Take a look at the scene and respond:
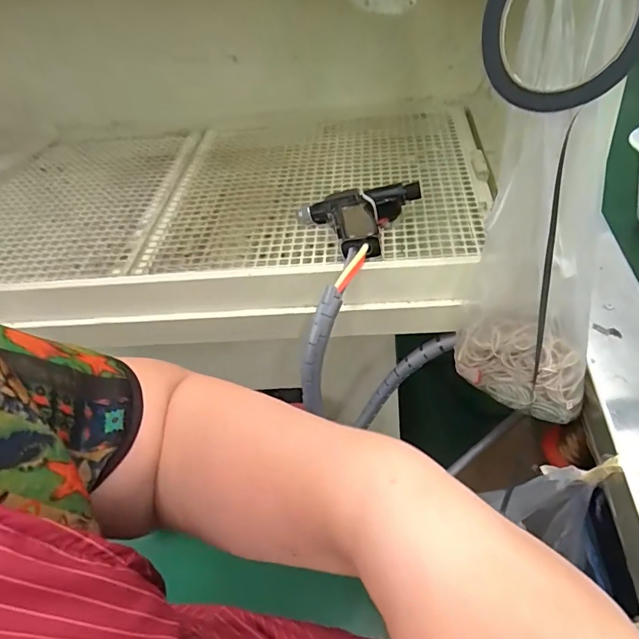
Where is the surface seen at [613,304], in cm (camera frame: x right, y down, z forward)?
(31.4, -1.6, 46.8)

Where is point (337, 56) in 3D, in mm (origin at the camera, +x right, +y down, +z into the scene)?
(31, -387, 715)

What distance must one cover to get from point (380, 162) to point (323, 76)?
0.21m

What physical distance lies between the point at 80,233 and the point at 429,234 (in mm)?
449

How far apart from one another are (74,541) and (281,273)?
12.91 inches

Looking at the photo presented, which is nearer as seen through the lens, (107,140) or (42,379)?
(42,379)

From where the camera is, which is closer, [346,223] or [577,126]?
[577,126]

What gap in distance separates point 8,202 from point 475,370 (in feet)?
2.31

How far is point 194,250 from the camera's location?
1.889 feet

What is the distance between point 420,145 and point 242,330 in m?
0.40

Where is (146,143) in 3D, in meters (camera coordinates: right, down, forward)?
(-0.279, -0.286, 0.815)

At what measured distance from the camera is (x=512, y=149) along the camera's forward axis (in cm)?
37.3

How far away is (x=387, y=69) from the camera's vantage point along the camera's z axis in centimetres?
85.1

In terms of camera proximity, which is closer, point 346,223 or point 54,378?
point 54,378

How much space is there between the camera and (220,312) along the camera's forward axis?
50.1 centimetres

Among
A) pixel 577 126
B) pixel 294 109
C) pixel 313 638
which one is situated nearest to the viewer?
pixel 577 126

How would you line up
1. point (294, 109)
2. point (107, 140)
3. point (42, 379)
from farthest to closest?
1. point (294, 109)
2. point (107, 140)
3. point (42, 379)

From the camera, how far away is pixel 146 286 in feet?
1.60

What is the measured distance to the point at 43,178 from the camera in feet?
2.49

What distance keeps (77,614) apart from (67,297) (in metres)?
0.39

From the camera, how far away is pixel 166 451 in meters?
0.24

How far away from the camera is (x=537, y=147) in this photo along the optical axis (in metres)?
0.36

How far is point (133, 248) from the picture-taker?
60.5cm
